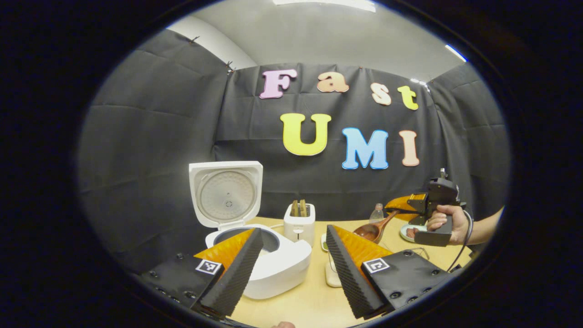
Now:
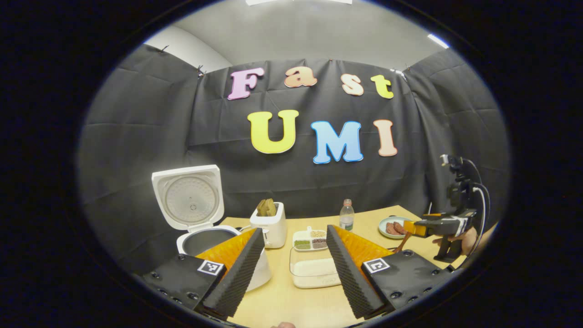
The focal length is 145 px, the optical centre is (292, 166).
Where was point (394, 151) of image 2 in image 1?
[416, 161]
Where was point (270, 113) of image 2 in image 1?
[303, 115]
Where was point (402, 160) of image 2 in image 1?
[423, 171]
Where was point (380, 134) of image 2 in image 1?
[405, 144]
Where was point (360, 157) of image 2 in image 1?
[386, 166]
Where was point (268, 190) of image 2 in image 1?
[295, 191]
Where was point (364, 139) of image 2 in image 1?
[390, 148]
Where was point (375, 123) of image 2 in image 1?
[401, 133]
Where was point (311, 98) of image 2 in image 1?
[342, 104]
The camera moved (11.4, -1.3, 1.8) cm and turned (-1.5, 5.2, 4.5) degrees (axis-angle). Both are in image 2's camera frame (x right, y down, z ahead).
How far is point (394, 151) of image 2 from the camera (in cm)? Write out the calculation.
In image 1: (416, 161)
Lens distortion: too large to triangulate
Estimated depth ≈ 92.6 cm
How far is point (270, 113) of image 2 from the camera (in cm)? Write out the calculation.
In image 1: (303, 115)
Lens distortion: too large to triangulate
Estimated depth ≈ 95.2 cm
